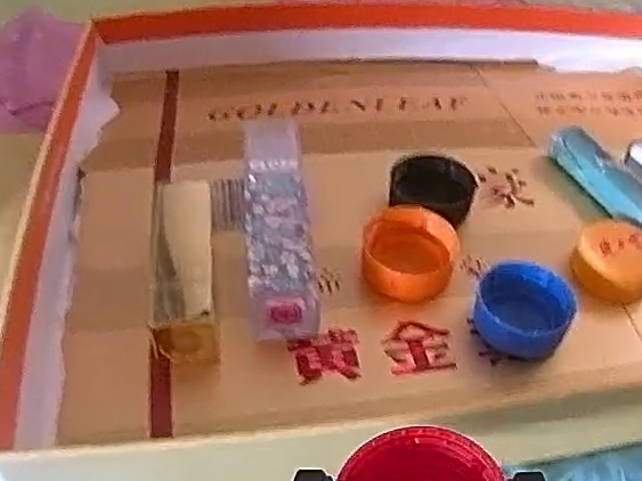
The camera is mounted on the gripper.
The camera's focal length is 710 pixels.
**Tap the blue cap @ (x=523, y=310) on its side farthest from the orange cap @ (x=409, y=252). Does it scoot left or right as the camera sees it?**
Left

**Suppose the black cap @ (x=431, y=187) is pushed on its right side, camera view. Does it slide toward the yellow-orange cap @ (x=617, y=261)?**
No

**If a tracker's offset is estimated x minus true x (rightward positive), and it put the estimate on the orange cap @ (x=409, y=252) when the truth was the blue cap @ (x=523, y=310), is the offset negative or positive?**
Negative

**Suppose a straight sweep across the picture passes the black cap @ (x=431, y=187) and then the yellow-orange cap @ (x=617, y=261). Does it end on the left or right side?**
Right

